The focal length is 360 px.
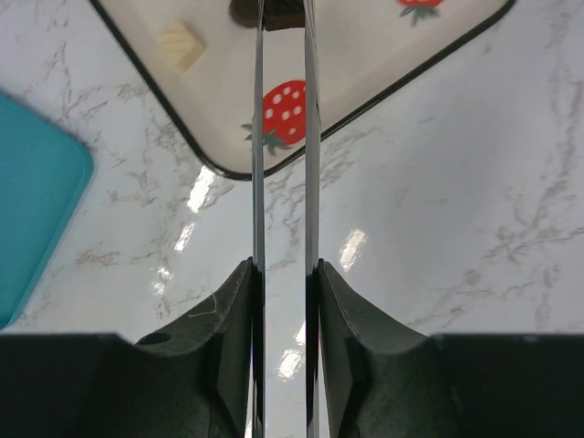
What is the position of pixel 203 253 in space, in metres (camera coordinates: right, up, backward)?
(-0.071, -0.027, -0.292)

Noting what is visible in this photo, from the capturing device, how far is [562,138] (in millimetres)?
265

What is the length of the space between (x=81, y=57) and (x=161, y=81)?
2.73 inches

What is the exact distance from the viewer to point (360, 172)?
27.5 centimetres

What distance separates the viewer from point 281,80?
0.868 feet

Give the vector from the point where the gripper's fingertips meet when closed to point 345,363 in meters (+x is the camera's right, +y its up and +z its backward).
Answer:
(0.013, -0.008, 0.077)

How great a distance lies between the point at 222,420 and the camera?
75 millimetres

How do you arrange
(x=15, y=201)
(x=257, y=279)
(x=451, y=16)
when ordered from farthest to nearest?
(x=15, y=201), (x=451, y=16), (x=257, y=279)

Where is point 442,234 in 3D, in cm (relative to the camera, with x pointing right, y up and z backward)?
(11.9, -1.2, -28.0)

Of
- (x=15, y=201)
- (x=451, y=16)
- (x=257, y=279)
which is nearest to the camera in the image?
(x=257, y=279)

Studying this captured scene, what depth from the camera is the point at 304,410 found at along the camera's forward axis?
309mm

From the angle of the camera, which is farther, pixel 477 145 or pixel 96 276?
pixel 96 276

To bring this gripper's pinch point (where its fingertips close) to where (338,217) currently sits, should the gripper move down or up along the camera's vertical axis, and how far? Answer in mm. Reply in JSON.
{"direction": "up", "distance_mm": 22}

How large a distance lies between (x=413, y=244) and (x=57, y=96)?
0.997ft

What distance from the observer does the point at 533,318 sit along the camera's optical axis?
287 mm

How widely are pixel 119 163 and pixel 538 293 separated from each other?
0.352m

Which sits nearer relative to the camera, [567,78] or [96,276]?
[567,78]

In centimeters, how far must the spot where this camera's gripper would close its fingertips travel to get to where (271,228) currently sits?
13.8

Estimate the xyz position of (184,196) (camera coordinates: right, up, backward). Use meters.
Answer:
(-0.084, 0.018, -0.285)

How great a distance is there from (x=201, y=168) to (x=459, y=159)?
0.199 metres

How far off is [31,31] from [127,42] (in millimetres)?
85

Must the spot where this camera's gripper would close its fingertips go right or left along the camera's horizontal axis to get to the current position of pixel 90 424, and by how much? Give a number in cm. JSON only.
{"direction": "left", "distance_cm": 1.7}

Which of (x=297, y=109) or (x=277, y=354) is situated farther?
(x=277, y=354)

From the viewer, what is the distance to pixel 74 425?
30mm

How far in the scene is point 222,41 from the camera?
0.862 ft

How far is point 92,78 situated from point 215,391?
0.287 meters

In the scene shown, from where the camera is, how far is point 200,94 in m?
0.269
